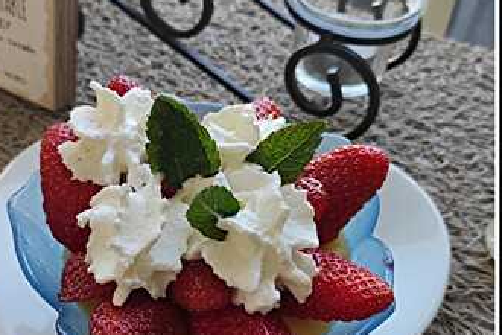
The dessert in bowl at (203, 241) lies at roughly 55.3 cm from the camera.
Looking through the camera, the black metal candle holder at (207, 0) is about 72.7 cm away.
